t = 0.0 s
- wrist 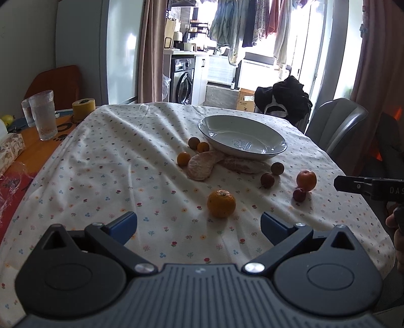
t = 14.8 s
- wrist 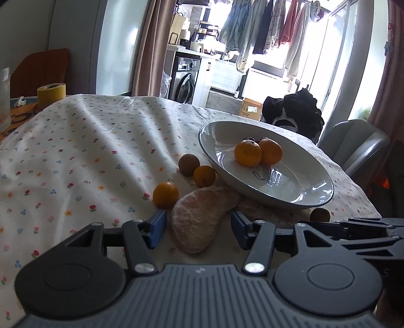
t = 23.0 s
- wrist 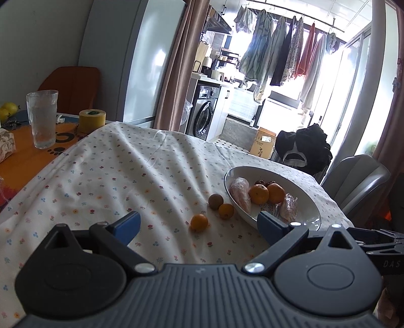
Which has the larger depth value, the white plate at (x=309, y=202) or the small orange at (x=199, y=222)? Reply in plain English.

My answer is the white plate.

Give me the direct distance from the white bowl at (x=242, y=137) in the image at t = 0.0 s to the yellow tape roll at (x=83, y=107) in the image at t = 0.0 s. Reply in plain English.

Looks like 19.0 in.

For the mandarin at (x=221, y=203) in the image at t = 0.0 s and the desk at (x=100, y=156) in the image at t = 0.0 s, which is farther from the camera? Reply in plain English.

The desk is the more distant one.

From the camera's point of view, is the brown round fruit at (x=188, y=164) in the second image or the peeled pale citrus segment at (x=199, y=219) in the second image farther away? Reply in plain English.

My answer is the brown round fruit.

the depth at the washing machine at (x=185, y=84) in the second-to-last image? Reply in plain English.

I'd say 68.7 in.

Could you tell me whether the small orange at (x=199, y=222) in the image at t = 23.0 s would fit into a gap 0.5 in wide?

No.

